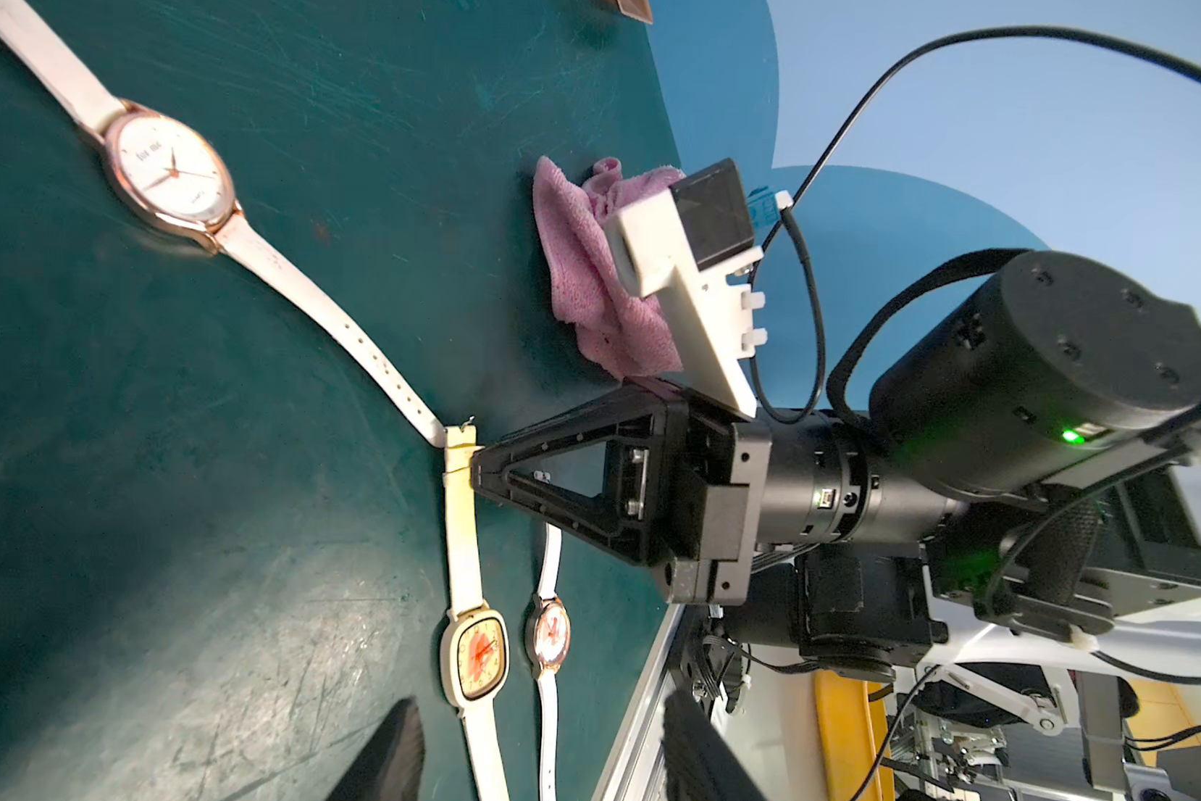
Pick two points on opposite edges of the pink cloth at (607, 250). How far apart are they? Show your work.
Physical span: about 14.9 cm
Opposite edges: (605, 369), (609, 157)
Span in the image = sqrt((609 - 605)^2 + (369 - 157)^2) = 212 px
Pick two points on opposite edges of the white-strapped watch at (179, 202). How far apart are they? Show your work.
Physical span: about 2.6 cm
Opposite edges: (155, 227), (221, 160)
Span in the image = sqrt((221 - 155)^2 + (227 - 160)^2) = 94 px
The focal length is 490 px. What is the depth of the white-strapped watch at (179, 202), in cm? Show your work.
Depth = focal length * physical span / span in the image = 490 * 2.6 / 94 = 13.6 cm
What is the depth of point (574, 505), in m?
0.21
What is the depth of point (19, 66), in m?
0.12
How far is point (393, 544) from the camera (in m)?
0.18
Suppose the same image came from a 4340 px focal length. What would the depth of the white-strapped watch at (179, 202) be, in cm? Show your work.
Depth = focal length * physical span / span in the image = 4340 * 2.6 / 94 = 120.0 cm
